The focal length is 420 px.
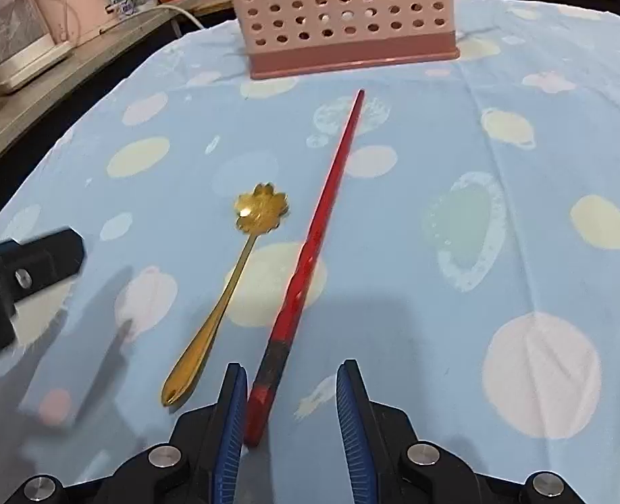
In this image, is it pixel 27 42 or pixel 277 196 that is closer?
pixel 277 196

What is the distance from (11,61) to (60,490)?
0.76m

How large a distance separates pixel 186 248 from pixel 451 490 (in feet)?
0.57

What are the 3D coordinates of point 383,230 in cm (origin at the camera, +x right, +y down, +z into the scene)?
(3.3, -1.0, 18.7)

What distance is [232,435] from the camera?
91 mm

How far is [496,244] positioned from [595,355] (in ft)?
0.21

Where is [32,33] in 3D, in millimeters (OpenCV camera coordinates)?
(-483, -398, 547)

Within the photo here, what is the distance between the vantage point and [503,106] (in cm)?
24.1

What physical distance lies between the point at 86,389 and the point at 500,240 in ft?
0.63

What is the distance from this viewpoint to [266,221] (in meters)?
0.20

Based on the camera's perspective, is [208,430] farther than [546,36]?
No

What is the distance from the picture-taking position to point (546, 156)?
0.20m

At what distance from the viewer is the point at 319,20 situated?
0.997 ft

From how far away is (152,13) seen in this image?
1.971 ft

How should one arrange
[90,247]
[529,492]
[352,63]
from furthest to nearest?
[352,63], [90,247], [529,492]

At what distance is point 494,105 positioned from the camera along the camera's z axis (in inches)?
9.60

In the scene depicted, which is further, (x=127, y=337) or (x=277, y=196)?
(x=277, y=196)

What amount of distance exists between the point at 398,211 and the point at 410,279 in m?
0.04

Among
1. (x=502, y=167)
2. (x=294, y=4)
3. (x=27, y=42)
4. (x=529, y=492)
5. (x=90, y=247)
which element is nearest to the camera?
(x=529, y=492)

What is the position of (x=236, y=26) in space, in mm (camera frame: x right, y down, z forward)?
(-98, -315, 515)

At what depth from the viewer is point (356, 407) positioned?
0.315ft

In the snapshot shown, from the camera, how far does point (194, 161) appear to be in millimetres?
267

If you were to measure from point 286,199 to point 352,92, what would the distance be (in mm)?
124
